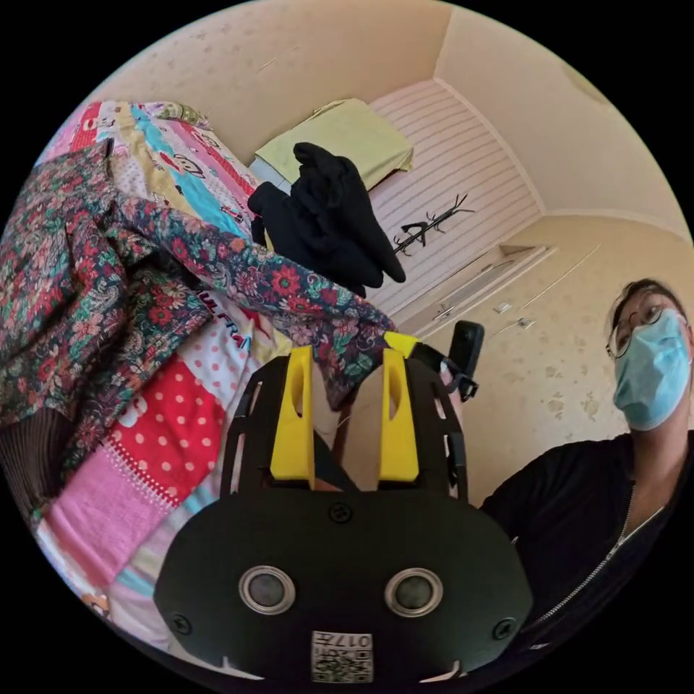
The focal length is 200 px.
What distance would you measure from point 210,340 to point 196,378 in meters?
0.05

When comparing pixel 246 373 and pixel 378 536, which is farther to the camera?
pixel 246 373

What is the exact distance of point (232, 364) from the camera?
0.22 meters

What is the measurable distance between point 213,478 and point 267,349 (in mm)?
192

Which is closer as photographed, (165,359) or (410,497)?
(410,497)

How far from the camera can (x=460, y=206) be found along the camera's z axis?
149.0 cm

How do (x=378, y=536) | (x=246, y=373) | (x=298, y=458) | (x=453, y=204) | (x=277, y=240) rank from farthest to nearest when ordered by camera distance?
(x=453, y=204)
(x=277, y=240)
(x=246, y=373)
(x=298, y=458)
(x=378, y=536)

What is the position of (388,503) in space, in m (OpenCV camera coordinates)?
(0.011, 0.041, 0.048)

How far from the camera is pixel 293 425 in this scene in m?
0.07

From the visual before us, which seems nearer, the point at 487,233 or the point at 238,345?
the point at 238,345

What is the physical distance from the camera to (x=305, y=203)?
349 millimetres

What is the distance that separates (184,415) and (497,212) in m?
2.59

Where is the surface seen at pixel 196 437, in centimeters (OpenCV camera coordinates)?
(-14.2, 7.6, 14.8)

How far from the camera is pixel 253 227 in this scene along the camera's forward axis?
457 mm

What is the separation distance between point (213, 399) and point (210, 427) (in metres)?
0.03

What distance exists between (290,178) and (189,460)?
6.074ft

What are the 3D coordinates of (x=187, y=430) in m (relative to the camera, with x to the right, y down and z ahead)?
(-0.149, 0.069, 0.145)

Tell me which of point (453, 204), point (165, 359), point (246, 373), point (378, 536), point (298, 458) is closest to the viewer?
point (378, 536)

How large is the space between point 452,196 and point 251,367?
223.8 centimetres

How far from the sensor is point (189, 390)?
0.17m

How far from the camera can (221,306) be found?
0.24 metres

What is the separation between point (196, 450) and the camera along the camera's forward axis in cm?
14.1

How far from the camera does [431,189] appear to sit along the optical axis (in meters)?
1.45
